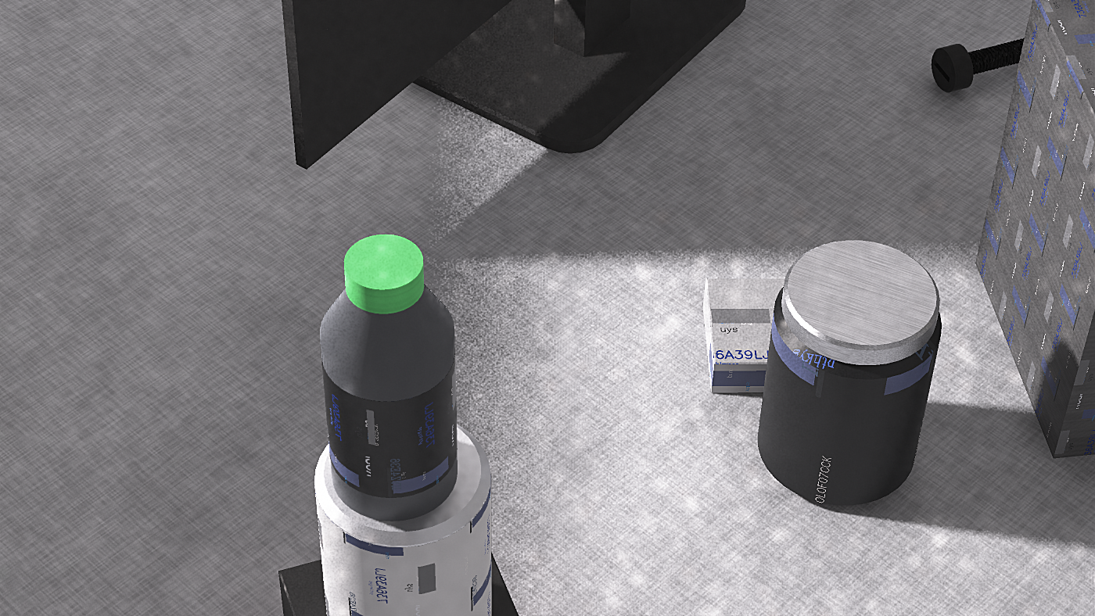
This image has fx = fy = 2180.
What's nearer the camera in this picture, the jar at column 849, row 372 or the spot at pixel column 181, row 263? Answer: The jar at column 849, row 372
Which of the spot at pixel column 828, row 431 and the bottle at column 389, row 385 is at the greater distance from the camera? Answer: The spot at pixel column 828, row 431
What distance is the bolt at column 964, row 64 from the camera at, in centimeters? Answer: About 144 centimeters
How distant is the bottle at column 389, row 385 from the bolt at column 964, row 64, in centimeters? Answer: About 72 centimeters
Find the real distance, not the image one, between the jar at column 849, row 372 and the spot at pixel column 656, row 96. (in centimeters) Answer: About 38 centimeters
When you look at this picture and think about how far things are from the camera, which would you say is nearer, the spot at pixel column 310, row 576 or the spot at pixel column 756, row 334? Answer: The spot at pixel column 310, row 576
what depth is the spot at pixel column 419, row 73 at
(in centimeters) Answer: About 135 centimeters
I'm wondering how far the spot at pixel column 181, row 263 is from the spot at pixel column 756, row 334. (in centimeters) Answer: About 36 centimeters
